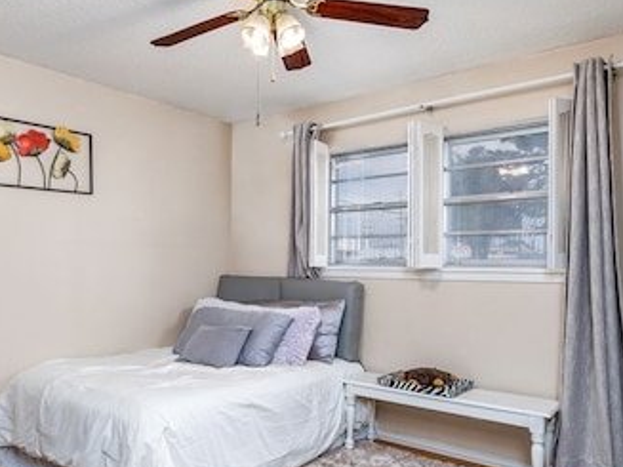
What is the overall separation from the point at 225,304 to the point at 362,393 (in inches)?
45.2

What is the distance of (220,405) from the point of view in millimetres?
2632

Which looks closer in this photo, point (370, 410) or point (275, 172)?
point (370, 410)

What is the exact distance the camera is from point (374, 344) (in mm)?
3867

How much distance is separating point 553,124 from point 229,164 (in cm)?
261

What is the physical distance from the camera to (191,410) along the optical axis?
2.49 m

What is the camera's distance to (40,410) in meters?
2.75

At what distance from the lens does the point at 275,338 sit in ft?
11.1

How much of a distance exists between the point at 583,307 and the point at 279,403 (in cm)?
171

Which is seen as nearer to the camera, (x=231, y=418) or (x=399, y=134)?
(x=231, y=418)

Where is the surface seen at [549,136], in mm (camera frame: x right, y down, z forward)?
(1313, -533, 3196)

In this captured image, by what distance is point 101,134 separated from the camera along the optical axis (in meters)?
3.75

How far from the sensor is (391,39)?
308cm

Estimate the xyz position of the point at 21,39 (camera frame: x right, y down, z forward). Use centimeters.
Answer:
(-162, -108, 297)

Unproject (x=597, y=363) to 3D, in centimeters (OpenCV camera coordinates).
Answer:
(146, 67, 290)

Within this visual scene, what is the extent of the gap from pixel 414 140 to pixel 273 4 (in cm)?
158

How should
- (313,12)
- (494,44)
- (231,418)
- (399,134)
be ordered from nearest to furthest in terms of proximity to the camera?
(313,12) → (231,418) → (494,44) → (399,134)

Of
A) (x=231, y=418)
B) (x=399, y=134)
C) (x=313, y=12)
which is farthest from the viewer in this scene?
(x=399, y=134)

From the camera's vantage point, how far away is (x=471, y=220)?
3650 mm

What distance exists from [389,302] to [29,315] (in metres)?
2.37

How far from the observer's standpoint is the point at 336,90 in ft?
13.0

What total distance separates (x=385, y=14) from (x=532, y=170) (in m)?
1.70

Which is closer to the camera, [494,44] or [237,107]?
[494,44]
